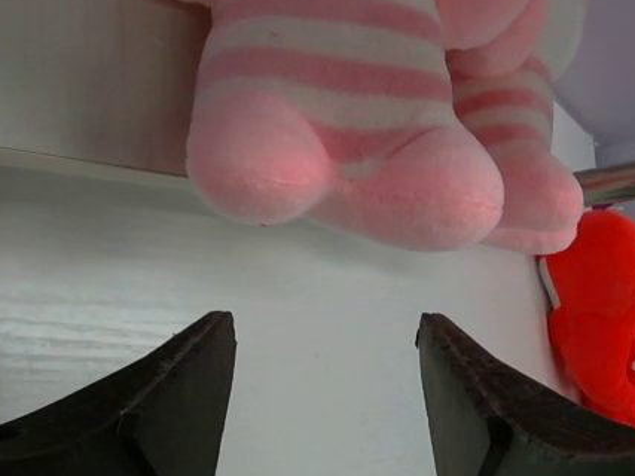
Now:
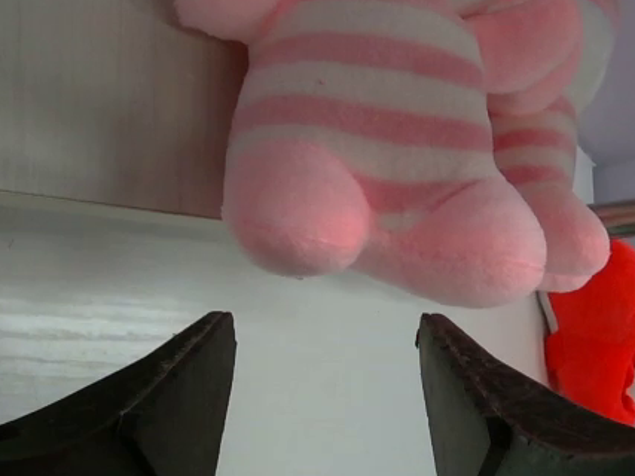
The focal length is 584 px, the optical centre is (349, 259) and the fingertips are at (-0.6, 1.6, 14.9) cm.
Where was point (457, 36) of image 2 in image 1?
out of view
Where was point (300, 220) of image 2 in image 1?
[255, 161]
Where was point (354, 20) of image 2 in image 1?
out of view
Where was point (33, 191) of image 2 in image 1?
[6, 144]
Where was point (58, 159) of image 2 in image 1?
[28, 114]
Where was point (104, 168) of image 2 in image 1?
[75, 126]
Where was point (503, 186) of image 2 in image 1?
[461, 133]
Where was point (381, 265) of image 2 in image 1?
[343, 213]
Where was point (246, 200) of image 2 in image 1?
[205, 146]
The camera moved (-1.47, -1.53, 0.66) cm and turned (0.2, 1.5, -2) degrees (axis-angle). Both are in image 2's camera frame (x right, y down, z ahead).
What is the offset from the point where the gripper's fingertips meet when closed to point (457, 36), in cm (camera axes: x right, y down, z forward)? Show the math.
Same point in image 1: out of view, so can't triangulate
Depth by eye ≈ 16.4 cm
Right of the camera = (x − centre x) × depth ÷ focal length = (457 − 349) × 16.4 ÷ 584 = 3.0 cm
Down from the camera = (y − centre y) × depth ÷ focal length = (36 − 259) × 16.4 ÷ 584 = -6.3 cm
From the fingertips = (right, down, depth) − fingertips = (3.0, -6.3, 16.4) − (-0.6, 1.6, 14.9) = (3.6, -7.9, 1.5) cm
Between the fingers? no
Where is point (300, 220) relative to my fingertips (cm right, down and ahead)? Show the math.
Same point in image 1: (255, 161)
Lens distortion: small
With the camera's turn undone = (255, 161) rotated by (-0.2, -1.5, 2) degrees = (243, 159)
Disparity in y = 159 − 220 = -61 px
Pixels from centre = 159 − 259 = -100 px
Depth = (focal length × move down − pixels from centre × move ahead) ÷ disparity = (584 × (-1.53) − (-100) × 0.66) ÷ (-61) = (-893.52 − (-66)) ÷ (-61) = -827.52 ÷ (-61) = 13.6 cm
Right of the camera = (x − centre x) × depth ÷ focal length = (300 − 349) × 13.6 ÷ 584 = -1.1 cm
Down from the camera = (y − centre y) × depth ÷ focal length = (220 − 259) × 13.6 ÷ 584 = -0.9 cm
From the fingertips = (right, down, depth) − fingertips = (-1.1, -0.9, 13.6) − (-0.6, 1.6, 14.9) = (-0.5, -2.5, -1.3) cm
Between the fingers? no
